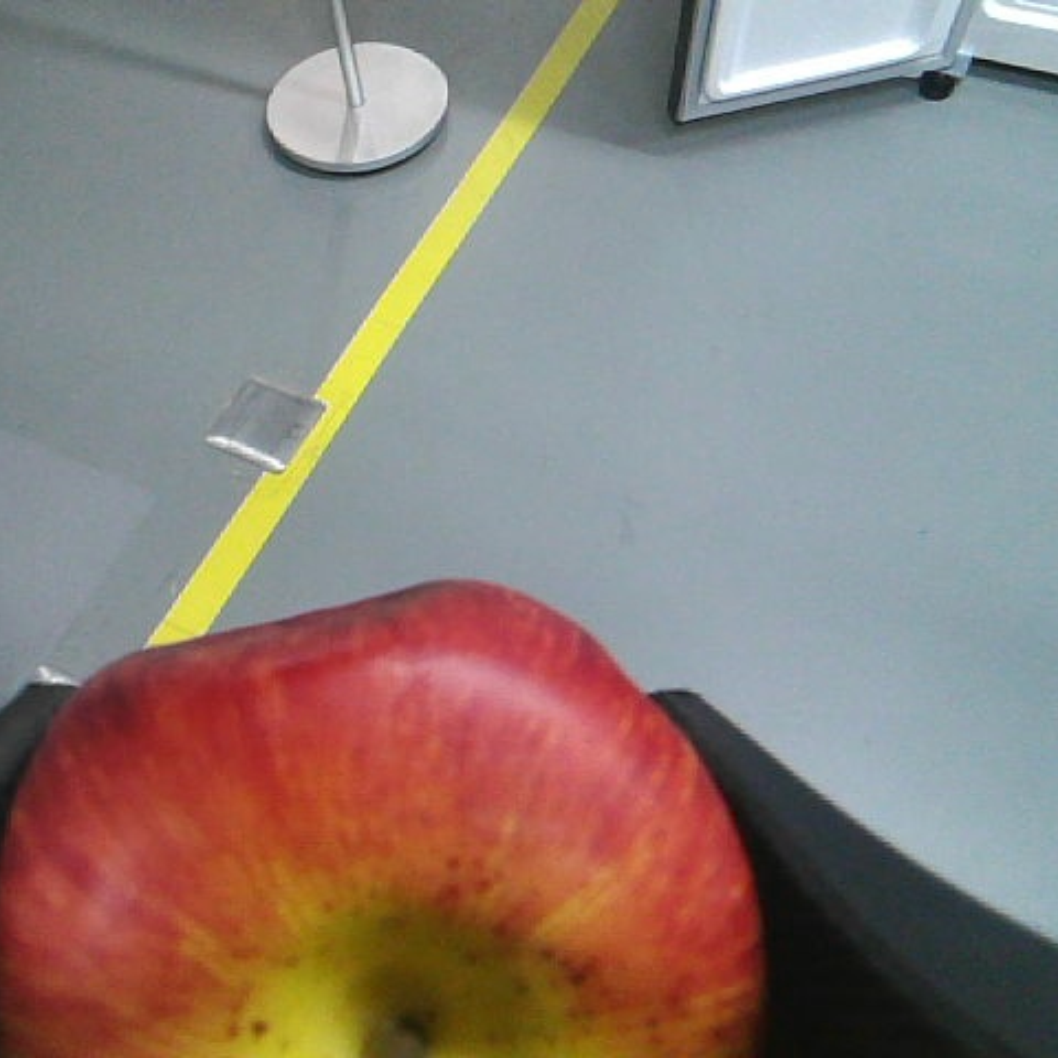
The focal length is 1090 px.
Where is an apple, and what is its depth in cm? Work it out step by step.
Location: (397, 825)
Edges: (9, 819), (730, 819)
Span in the image = 730 − 9 = 721 px
Real span ≈ 6.3 cm
Depth = focal length × real span ÷ span in the image = 1090 × 6.3 ÷ 721 = 9.5 cm
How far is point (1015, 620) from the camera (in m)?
1.13
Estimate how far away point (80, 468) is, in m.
1.39
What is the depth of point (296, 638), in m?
0.10
